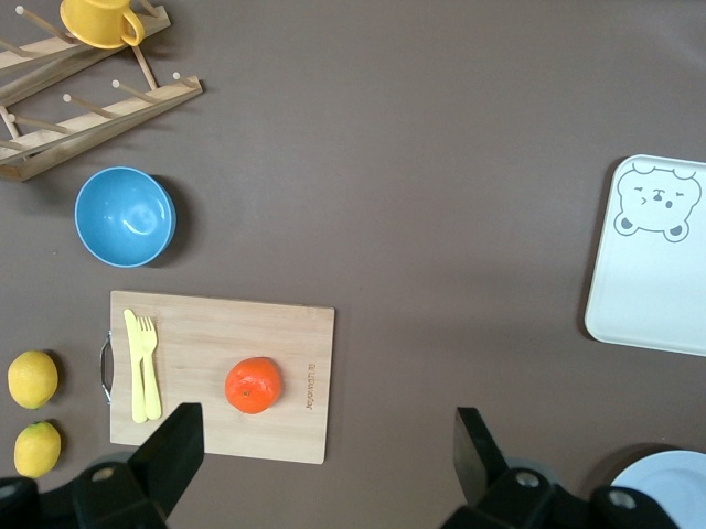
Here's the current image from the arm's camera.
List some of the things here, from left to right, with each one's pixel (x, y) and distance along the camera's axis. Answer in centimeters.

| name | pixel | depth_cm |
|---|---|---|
| yellow lemon | [32, 377] | 60.8 |
| wooden dish rack | [34, 146] | 54.8 |
| yellow lemon | [38, 446] | 62.6 |
| yellow mug | [97, 23] | 52.0 |
| blue bowl | [125, 218] | 60.7 |
| yellow knife | [138, 403] | 63.5 |
| yellow fork | [148, 334] | 62.6 |
| wooden cutting board | [201, 338] | 62.7 |
| orange tangerine | [253, 386] | 57.5 |
| white rectangular tray | [648, 290] | 60.5 |
| white plate | [675, 479] | 62.3 |

